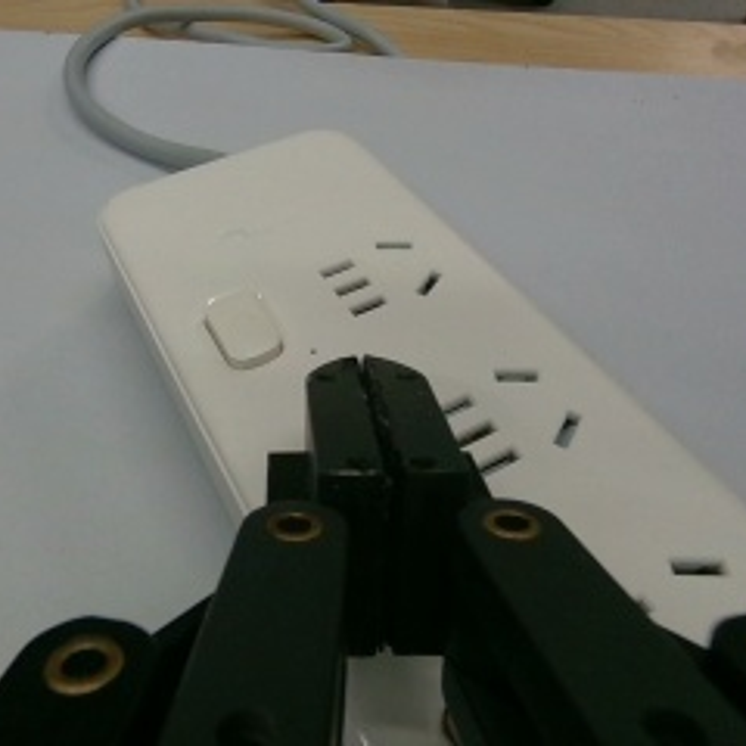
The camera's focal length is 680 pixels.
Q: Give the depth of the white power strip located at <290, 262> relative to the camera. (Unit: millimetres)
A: The white power strip located at <290, 262> sits about 144mm away.
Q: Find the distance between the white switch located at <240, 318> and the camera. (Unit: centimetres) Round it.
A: It's 13cm away.
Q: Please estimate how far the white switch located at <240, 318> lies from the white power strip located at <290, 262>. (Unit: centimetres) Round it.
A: That's roughly 2cm.
